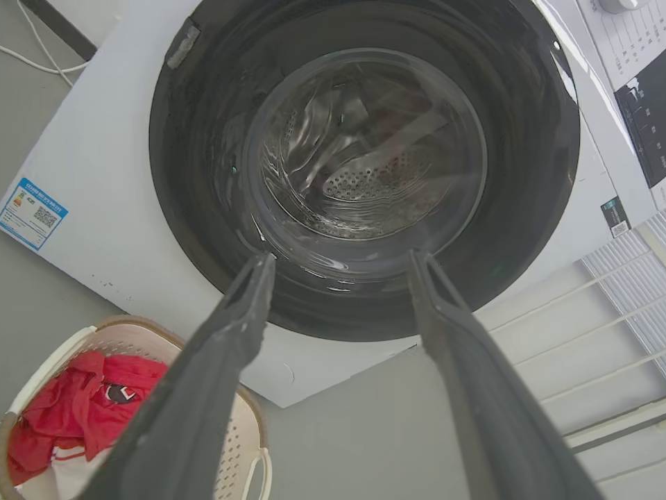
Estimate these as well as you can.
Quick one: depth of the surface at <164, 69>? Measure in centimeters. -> 34.2 centimeters
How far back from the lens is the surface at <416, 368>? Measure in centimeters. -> 141.1 centimeters
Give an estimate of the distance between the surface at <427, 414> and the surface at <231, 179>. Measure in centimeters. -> 118.6 centimeters
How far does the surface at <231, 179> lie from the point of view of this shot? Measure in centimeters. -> 43.7 centimeters
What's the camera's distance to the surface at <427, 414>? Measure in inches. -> 49.7 inches
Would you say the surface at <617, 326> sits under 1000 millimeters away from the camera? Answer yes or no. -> no
